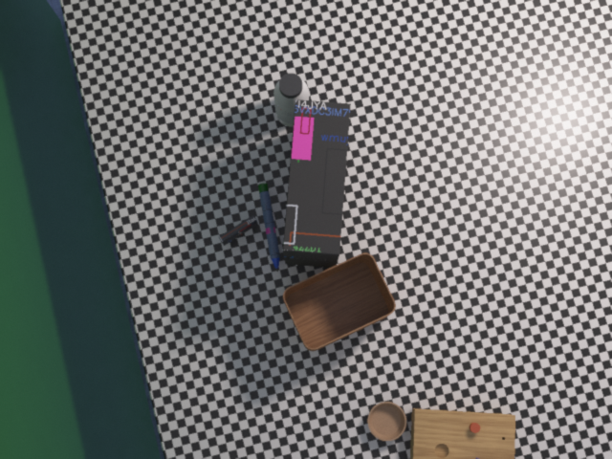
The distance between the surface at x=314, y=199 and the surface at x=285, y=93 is 6 inches.
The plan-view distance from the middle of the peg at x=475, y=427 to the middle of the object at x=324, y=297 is 9 inches.
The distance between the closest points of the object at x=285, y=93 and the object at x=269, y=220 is 3 inches.
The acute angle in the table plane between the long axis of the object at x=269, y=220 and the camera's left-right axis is 80°.
